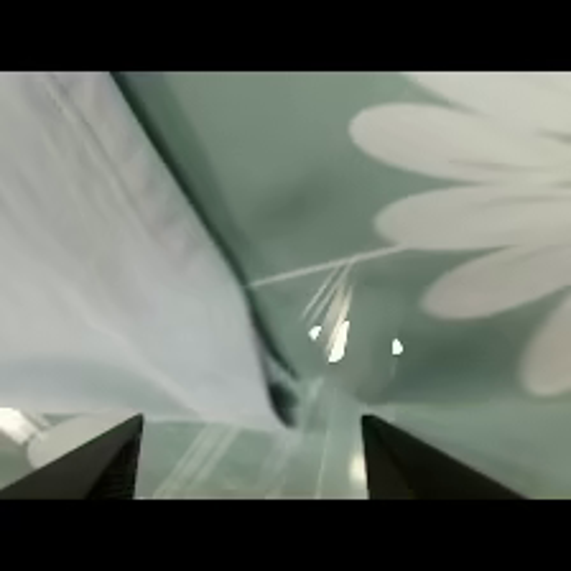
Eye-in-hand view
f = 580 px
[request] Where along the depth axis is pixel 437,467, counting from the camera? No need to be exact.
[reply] About 15 cm.
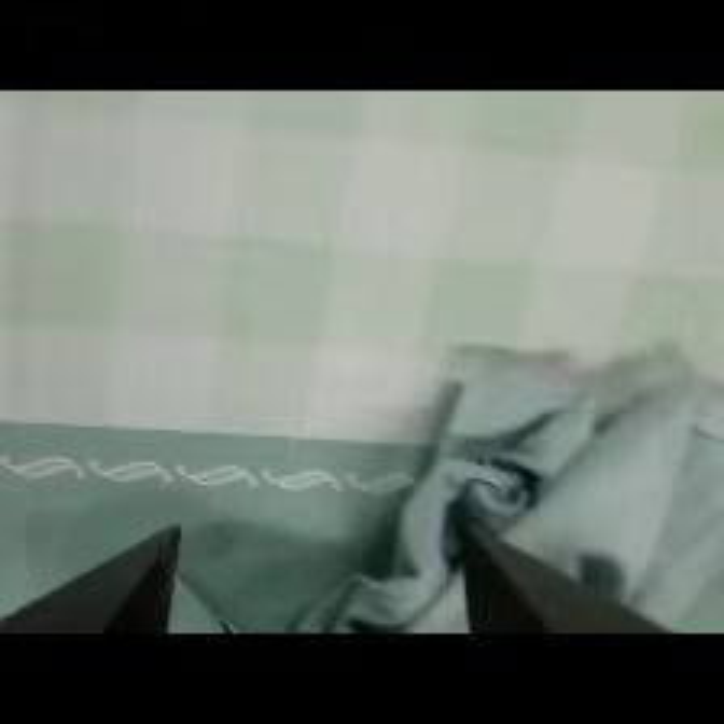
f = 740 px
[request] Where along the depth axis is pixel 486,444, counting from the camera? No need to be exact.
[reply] About 28 cm.
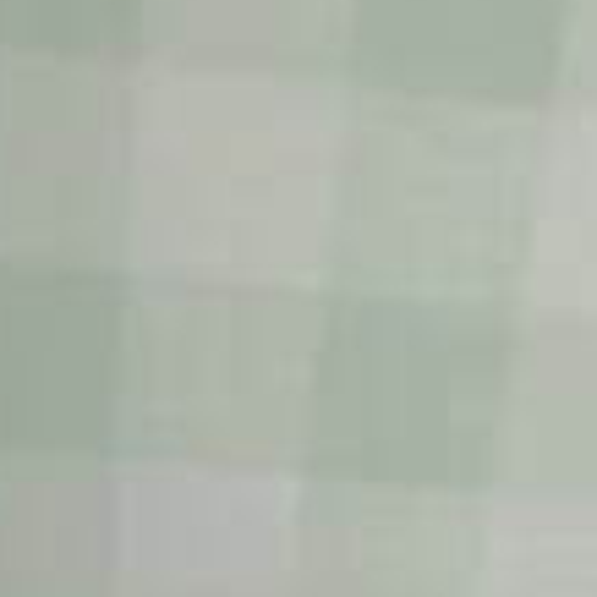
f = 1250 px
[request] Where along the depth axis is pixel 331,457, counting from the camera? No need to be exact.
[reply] About 29 cm.
